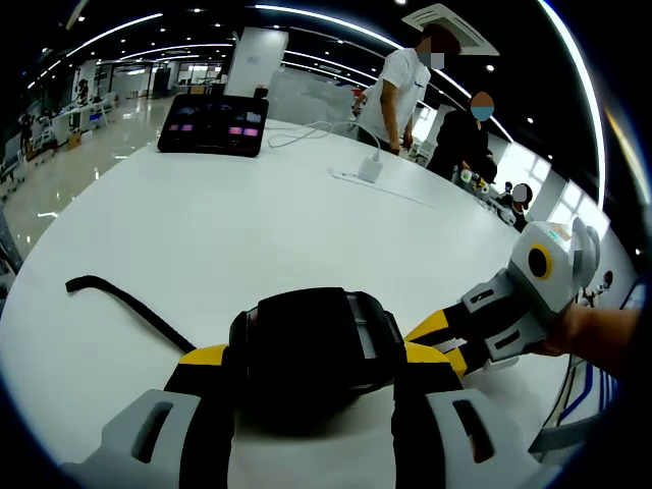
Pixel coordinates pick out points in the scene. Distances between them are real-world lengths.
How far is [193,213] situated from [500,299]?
32.9 cm

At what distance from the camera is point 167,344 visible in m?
0.110

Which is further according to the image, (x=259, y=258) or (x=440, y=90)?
(x=440, y=90)

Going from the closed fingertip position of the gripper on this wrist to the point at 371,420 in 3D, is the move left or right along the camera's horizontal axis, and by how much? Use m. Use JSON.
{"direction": "right", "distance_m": 0.032}

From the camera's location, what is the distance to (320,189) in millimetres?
363

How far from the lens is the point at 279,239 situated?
0.757 ft

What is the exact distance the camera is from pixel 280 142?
54.8 cm

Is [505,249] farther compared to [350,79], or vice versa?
[350,79]

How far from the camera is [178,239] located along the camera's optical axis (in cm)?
18.3

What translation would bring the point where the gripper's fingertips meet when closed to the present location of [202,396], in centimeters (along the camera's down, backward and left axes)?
(-0.3, 5.8, 4.8)

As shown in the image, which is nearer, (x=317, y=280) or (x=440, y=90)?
(x=317, y=280)

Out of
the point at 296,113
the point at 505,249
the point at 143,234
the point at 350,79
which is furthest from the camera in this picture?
the point at 350,79

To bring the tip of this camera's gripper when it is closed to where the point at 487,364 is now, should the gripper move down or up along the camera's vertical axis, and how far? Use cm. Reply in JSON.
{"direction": "down", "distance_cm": 3.6}

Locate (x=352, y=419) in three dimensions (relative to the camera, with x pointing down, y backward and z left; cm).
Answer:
(11.6, -11.1, -2.2)

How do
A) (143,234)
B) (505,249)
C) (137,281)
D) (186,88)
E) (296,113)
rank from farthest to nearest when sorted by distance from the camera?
(186,88) > (296,113) > (505,249) > (143,234) > (137,281)

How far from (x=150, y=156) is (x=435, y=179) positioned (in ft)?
3.698

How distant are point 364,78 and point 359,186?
6182 millimetres

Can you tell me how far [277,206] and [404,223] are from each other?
0.752 feet

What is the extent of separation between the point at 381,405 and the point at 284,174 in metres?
0.368

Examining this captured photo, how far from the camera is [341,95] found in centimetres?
95.2

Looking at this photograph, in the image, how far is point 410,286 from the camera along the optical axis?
0.237m

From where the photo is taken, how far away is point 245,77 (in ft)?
8.494

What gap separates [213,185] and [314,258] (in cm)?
18.6

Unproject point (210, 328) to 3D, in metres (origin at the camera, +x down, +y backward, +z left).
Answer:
(0.058, -0.133, 0.079)

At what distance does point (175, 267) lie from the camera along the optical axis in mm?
159

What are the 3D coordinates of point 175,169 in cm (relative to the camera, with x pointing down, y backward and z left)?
(-13.1, -28.3, 24.1)

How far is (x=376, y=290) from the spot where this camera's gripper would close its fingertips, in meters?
0.115
